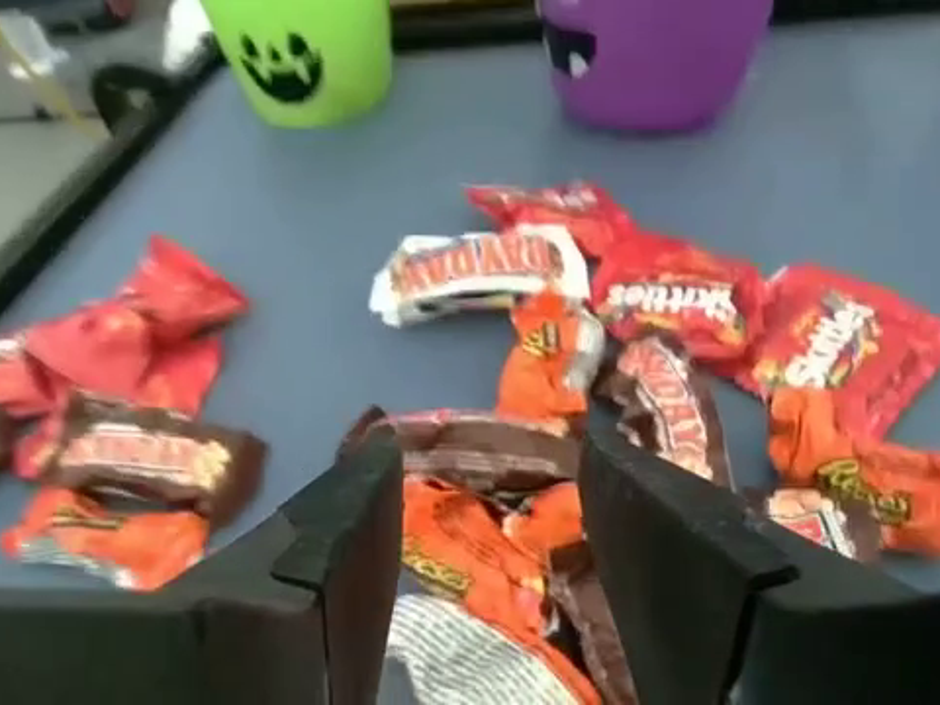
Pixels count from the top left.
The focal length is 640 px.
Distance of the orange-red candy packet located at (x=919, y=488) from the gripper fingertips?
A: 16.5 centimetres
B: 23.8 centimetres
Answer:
A
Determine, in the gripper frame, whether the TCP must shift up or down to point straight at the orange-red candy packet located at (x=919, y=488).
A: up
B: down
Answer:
B
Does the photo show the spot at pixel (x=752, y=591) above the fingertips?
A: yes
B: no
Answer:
B
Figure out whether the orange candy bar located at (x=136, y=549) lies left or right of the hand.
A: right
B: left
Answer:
B
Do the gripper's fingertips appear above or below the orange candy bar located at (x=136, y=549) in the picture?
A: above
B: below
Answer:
A
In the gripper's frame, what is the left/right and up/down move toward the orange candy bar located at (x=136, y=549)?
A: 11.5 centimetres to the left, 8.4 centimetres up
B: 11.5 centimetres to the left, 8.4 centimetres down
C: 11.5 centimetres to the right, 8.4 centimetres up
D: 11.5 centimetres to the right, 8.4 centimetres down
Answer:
B
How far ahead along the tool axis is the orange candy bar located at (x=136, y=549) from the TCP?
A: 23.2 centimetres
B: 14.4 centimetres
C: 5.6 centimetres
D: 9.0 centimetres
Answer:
D
